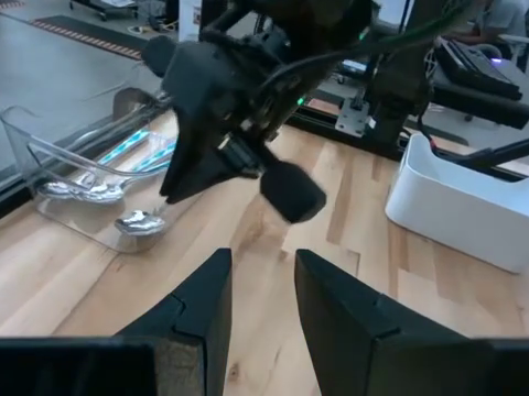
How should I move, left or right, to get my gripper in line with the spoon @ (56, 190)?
left
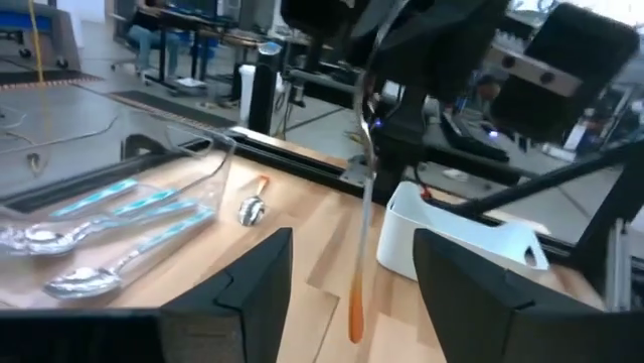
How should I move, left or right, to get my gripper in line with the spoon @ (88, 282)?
left
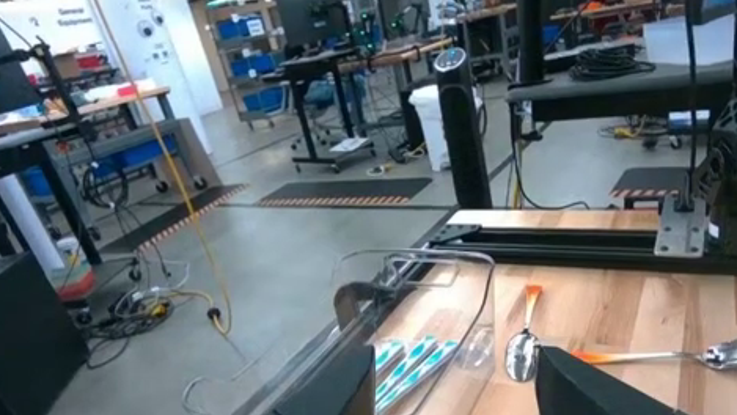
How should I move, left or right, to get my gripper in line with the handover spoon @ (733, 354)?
right
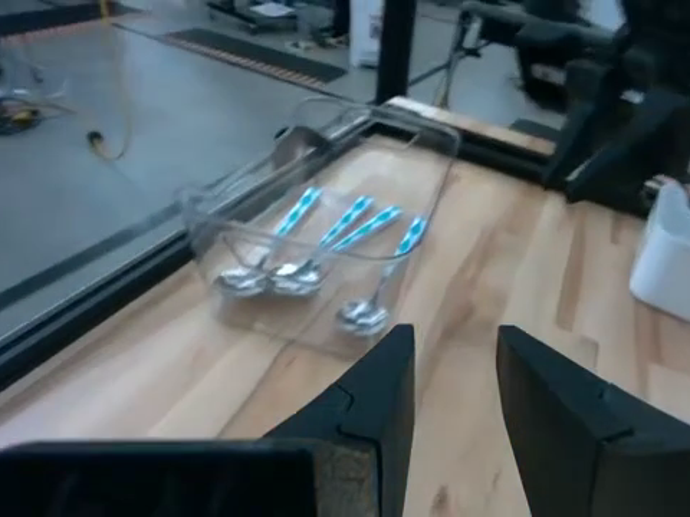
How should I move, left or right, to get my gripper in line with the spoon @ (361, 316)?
left
